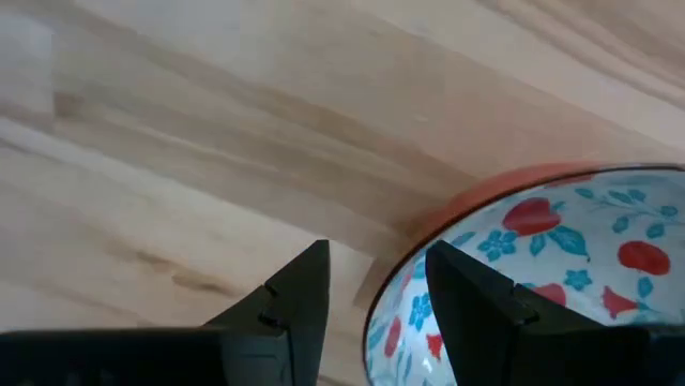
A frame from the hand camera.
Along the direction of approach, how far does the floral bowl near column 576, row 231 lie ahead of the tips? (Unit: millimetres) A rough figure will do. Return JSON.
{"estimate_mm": 25}
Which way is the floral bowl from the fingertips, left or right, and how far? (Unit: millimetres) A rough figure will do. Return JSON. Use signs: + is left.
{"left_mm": -78}
